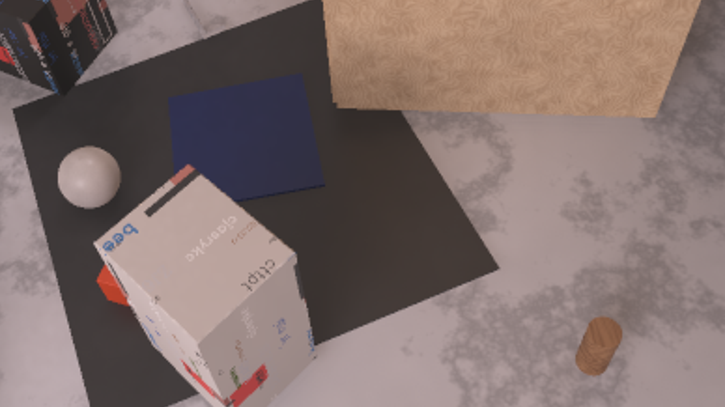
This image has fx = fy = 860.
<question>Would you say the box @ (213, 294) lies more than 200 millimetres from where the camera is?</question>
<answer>yep</answer>
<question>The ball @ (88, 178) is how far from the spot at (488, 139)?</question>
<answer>258 millimetres</answer>
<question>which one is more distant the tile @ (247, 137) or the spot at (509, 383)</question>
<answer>the tile @ (247, 137)</answer>
